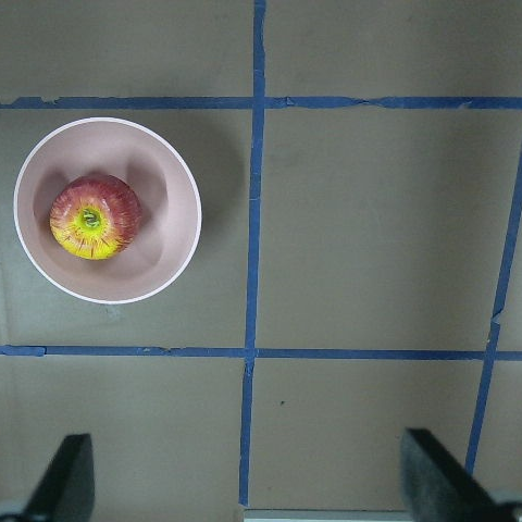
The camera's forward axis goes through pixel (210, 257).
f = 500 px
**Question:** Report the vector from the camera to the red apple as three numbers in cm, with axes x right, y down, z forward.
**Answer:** [-9.0, -3.4, 39.9]

